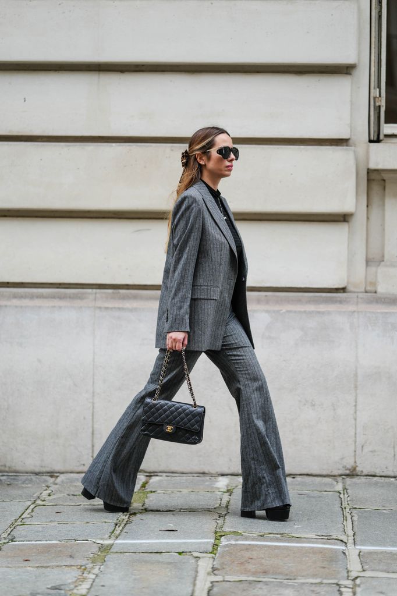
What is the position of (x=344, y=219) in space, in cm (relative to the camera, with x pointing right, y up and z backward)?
(92, 49, -904)

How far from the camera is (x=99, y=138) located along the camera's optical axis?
917cm

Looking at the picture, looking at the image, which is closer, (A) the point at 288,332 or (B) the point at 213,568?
(B) the point at 213,568

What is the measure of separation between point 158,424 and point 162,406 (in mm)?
85

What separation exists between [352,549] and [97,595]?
4.62 ft

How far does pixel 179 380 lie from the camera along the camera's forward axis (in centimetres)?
715

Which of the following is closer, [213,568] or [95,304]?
[213,568]

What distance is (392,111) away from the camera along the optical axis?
928cm

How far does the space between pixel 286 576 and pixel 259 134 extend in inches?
153

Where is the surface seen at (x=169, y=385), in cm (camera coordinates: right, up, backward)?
(-14, -43, -711)

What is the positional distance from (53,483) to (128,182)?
1.92m

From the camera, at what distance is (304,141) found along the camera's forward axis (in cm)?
901

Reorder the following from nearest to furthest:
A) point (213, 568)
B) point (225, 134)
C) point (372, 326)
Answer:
point (213, 568)
point (225, 134)
point (372, 326)

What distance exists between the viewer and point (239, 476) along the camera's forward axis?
29.2 feet

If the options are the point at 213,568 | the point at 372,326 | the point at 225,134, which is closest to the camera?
the point at 213,568

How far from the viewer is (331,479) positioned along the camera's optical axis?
876 centimetres

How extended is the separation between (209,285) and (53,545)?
1480mm

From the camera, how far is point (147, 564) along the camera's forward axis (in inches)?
234

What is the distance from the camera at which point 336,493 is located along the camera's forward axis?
816 cm

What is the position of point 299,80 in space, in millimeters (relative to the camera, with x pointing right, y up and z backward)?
(625, 1349, -8936)

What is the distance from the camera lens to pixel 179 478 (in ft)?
29.0

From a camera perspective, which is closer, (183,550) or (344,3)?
(183,550)

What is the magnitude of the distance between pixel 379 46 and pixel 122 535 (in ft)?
12.9
